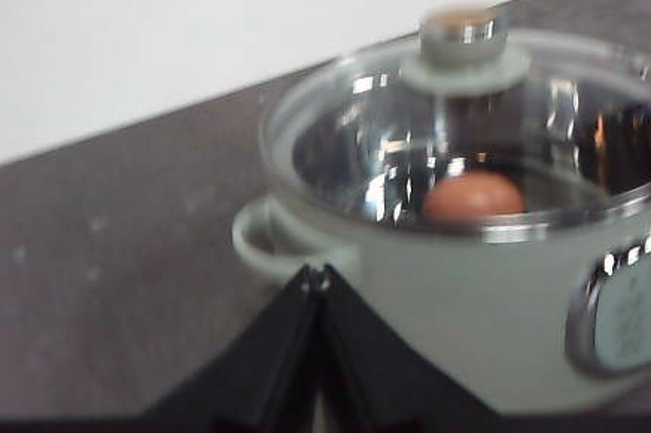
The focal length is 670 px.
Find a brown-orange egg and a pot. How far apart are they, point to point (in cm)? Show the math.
Brown-orange egg: at (472, 197), depth ≈ 39.7 cm
Pot: at (499, 286), depth ≈ 28.6 cm
Offset across the image ≈ 3.4 cm
Depth offset = 39.7 - 28.6 = 11.1 cm
Distance = √(offset across the image² + depth offset²) = √(3.4² + 11.1²) = 11.6 cm
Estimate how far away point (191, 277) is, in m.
0.514
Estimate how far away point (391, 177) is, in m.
0.467
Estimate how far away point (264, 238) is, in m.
0.353
